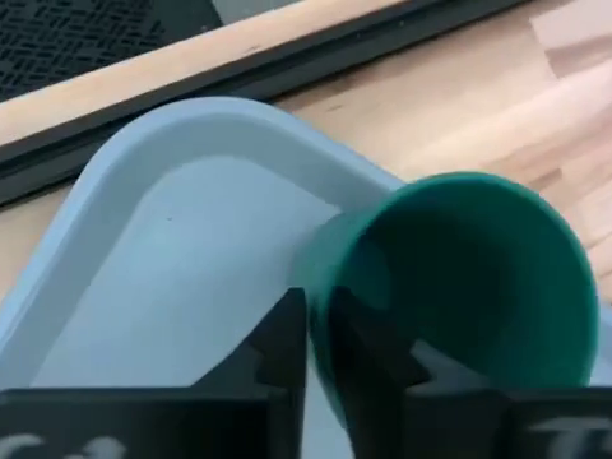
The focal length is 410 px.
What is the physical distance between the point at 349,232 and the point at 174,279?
112mm

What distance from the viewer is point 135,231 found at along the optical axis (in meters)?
0.185

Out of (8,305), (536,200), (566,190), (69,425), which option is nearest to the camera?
(69,425)

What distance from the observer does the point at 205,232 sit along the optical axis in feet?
0.633

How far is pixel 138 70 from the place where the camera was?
189 millimetres

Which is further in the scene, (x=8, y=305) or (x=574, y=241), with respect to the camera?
(x=8, y=305)

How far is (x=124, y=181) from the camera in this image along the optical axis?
175 mm

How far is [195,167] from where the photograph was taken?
0.193 metres

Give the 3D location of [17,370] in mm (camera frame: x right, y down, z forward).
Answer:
(-119, 58, 160)

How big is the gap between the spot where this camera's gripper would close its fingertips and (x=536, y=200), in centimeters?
6.3

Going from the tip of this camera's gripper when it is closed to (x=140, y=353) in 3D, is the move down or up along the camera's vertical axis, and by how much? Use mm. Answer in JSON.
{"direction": "down", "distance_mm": 36}

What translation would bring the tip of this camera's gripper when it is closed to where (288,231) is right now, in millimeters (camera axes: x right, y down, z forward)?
(-11, -19, 94)

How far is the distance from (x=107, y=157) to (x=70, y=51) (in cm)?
37.6

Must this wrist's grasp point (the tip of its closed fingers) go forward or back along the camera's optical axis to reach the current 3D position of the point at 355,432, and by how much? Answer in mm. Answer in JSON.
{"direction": "back", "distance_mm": 30}

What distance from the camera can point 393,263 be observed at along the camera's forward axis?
18.5 centimetres

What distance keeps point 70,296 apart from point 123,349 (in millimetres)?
33

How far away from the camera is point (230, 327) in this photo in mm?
192

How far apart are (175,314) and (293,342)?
0.128 m

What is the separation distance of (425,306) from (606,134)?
185 mm

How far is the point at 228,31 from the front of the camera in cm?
20.2

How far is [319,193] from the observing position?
207 millimetres

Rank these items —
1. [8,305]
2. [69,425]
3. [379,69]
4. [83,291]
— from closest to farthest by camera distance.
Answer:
1. [69,425]
2. [8,305]
3. [83,291]
4. [379,69]

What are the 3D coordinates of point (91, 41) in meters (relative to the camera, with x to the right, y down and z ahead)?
(-0.244, -0.214, 0.452)

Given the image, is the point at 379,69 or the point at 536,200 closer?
the point at 536,200

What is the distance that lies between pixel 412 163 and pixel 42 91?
0.186 m

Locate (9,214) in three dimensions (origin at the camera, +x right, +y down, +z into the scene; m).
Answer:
(-0.131, -0.006, 0.172)

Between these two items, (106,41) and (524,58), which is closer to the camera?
(524,58)
